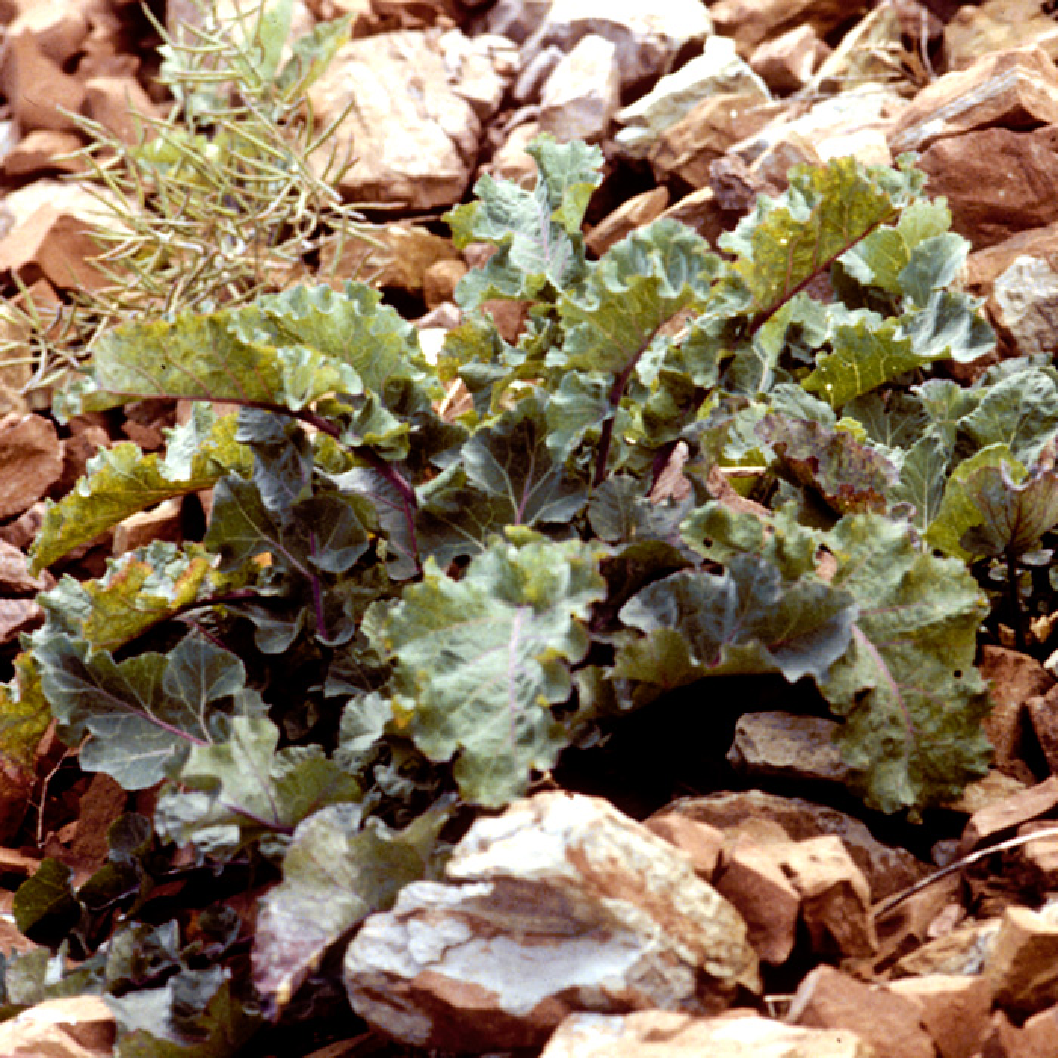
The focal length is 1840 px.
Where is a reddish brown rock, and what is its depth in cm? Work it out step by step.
Position in the image: (807, 824)
Edges: (680, 800), (925, 872)
Size in pixels = √((925 − 680)² + (872 − 800)²) = 255 px
Physical size ≈ 14.4 cm
Depth = focal length × physical size ÷ size in pixels = 1840 × 14.4 ÷ 255 = 103.9 cm
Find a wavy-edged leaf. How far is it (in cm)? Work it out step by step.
Position in the image: (907, 668)
Edges: (886, 520), (922, 804)
Size in pixels = √((922 − 886)² + (804 − 520)²) = 286 px
Physical size ≈ 16.2 cm
Depth = focal length × physical size ÷ size in pixels = 1840 × 16.2 ÷ 286 = 104.2 cm
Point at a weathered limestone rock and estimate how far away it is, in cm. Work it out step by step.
Position in the image: (547, 933)
Edges: (345, 969), (726, 903)
Size in pixels = √((726 − 345)² + (969 − 903)²) = 387 px
Physical size ≈ 19.2 cm
Depth = focal length × physical size ÷ size in pixels = 1840 × 19.2 ÷ 387 = 91.3 cm
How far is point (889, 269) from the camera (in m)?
1.326
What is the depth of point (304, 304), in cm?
112.1
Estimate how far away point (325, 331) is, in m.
1.122
